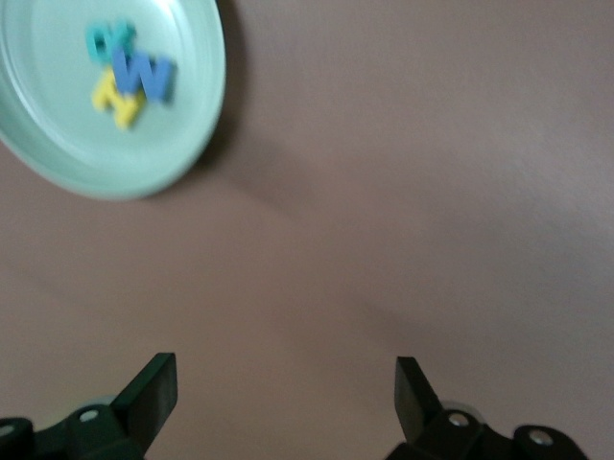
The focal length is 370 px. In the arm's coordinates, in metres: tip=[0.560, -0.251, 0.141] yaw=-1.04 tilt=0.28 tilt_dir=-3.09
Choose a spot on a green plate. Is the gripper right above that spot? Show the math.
Green plate: pixel (71, 143)
Spot straight below the gripper: (320, 251)
Offset right in the image: about -0.191 m
Offset up in the image: about 0.089 m
Image right, in the arm's axes = (cos(yaw), sin(yaw)) = (cos(-1.04), sin(-1.04)) = (0.506, -0.862)
Image up, in the arm's axes = (-sin(yaw), cos(yaw)) = (0.862, 0.506)
Move = offset right * image right + offset up * image up = -0.191 * (0.506, -0.862) + 0.089 * (0.862, 0.506) = (-0.020, 0.210) m
New position = tip + move = (0.560, -0.251) + (-0.020, 0.210) = (0.540, -0.041) m
Length of the move = sqrt((-0.020)^2 + 0.210^2) = 0.211 m
Lined up (within 0.02 m)? 0.211 >= 0.02, so no
